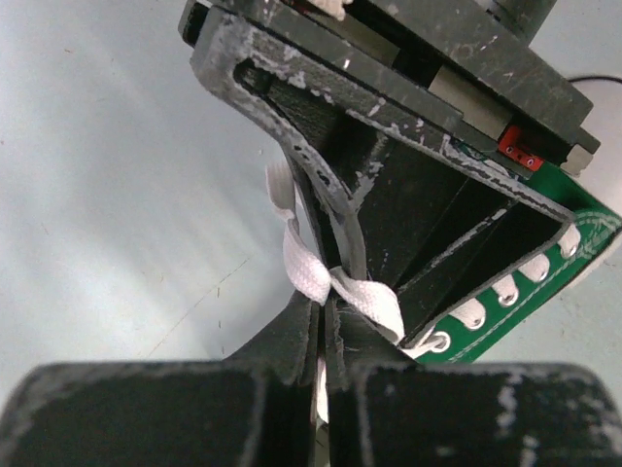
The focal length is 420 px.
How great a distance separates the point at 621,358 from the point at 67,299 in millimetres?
326

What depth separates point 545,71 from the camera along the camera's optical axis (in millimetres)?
88

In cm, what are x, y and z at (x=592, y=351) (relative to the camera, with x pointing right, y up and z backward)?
(14.7, -6.2, -21.0)

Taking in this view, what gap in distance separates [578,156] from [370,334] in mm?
73

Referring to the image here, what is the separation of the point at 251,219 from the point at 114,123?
0.364ft

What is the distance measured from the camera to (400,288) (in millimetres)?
132

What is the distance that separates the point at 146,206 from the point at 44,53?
5.02 inches

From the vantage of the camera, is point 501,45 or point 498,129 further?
point 498,129

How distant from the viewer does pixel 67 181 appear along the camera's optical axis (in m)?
0.278

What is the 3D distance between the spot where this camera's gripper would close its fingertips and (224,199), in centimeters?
12.5

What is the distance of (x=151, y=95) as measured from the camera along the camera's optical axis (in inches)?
10.46

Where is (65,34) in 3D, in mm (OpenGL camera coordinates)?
(-161, 131, -280)

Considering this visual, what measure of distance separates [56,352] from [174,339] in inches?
3.33

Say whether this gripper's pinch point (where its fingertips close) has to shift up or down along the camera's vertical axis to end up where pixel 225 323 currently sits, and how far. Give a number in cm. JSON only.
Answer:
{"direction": "down", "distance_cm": 3.6}

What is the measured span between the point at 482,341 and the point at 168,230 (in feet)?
0.624

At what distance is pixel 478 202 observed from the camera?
11.9 centimetres

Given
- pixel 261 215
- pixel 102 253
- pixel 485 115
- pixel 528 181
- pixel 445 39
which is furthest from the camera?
pixel 102 253

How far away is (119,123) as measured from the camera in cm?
27.0

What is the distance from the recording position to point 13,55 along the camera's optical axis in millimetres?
288

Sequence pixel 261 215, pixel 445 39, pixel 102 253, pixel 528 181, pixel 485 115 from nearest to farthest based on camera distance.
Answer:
1. pixel 445 39
2. pixel 485 115
3. pixel 528 181
4. pixel 261 215
5. pixel 102 253

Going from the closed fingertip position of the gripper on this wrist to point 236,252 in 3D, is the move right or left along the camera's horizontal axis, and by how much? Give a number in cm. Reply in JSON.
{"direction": "left", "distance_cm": 4.9}

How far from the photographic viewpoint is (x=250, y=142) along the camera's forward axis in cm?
25.1

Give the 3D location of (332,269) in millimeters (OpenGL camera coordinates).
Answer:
(6, -10, -115)

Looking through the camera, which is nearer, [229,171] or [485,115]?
[485,115]

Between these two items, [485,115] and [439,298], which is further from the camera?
[439,298]

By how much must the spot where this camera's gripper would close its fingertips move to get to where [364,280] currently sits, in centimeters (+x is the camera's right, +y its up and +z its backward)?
(1.0, 0.5, 3.3)

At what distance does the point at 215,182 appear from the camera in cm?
25.6
